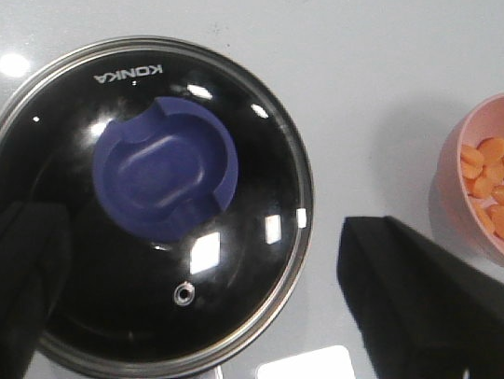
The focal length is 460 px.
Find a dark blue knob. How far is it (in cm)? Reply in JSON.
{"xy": [165, 169], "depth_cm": 19.1}
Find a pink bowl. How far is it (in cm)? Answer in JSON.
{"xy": [483, 122], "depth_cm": 34.8}
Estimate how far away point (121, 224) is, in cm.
17.8
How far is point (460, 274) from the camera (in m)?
0.079
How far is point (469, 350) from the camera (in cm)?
7.2
